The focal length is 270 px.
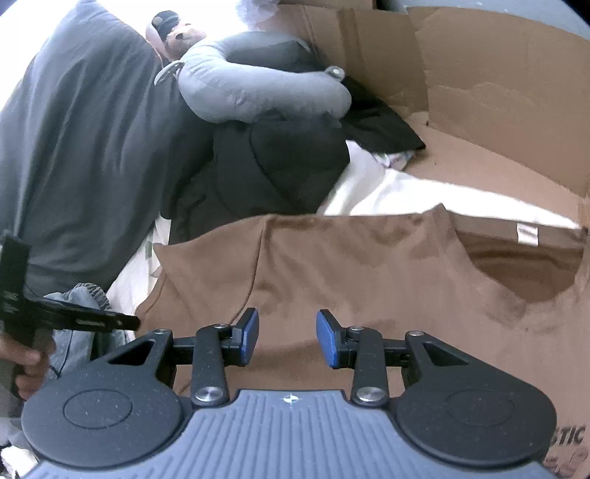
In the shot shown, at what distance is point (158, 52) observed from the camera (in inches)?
14.07

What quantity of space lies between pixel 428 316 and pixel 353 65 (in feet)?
1.46

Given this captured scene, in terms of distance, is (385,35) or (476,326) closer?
(476,326)

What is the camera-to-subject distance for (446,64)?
296 mm

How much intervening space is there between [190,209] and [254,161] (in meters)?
0.12

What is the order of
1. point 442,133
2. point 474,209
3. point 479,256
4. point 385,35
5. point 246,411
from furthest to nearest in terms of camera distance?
point 442,133 > point 385,35 > point 474,209 > point 479,256 > point 246,411

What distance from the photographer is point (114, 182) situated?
36.8cm

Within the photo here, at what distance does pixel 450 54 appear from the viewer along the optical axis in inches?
10.90

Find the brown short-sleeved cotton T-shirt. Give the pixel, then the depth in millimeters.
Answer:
(369, 272), 249 millimeters

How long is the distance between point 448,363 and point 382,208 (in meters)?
0.24

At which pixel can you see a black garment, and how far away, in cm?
(266,173), 28.9 cm

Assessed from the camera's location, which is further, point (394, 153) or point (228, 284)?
point (394, 153)

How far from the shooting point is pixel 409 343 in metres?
0.08

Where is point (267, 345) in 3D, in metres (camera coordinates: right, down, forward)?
(-0.023, 0.089, 0.231)

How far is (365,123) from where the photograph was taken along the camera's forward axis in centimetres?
36.8

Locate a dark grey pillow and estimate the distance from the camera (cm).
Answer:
(84, 147), 32.3 cm

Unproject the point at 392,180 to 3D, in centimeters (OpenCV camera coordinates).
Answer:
(11.9, -7.7, 30.8)

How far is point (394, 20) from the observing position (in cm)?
29.0

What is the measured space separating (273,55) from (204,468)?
529mm

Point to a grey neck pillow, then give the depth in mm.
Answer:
(257, 92), 298 mm

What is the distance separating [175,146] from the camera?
14.72 inches
